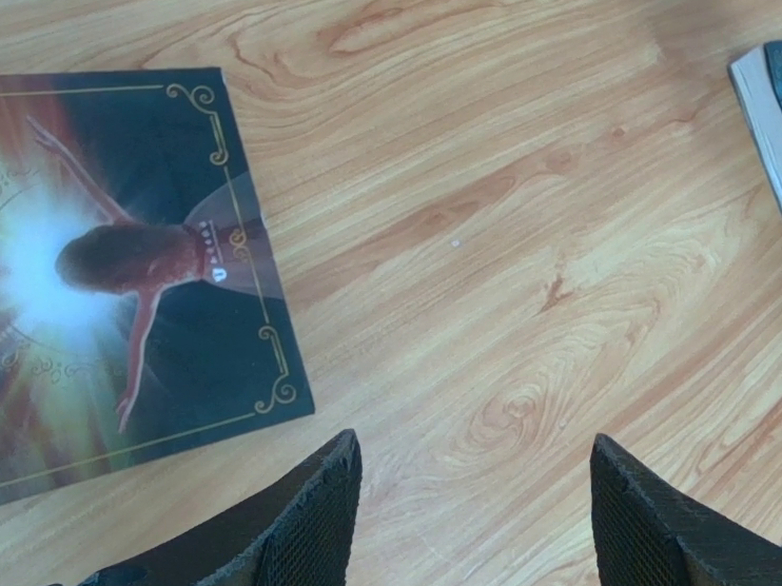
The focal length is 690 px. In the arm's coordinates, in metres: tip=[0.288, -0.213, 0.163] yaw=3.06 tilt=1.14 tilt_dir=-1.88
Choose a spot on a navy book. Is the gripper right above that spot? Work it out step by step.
Navy book: pixel (43, 334)
Spot straight below the gripper: (315, 479)
Offset right in the picture ≈ -0.101 m
Offset up in the picture ≈ 0.047 m
Picture right, in the arm's axes = (cos(yaw), sin(yaw)) = (cos(3.06), sin(3.06)) = (-0.997, 0.082)
Picture up, in the arm's axes = (-sin(yaw), cos(yaw)) = (-0.082, -0.997)
Move = offset right · picture right + offset up · picture up = -0.101 · (-0.997, 0.082) + 0.047 · (-0.082, -0.997) = (0.097, -0.055) m
New position = tip + move = (0.288, -0.213) + (0.097, -0.055) = (0.385, -0.268) m
Length of the move = √(0.097² + (-0.055)²) = 0.112 m
Lined up (within 0.02 m)? 0.112 ≥ 0.02, so no
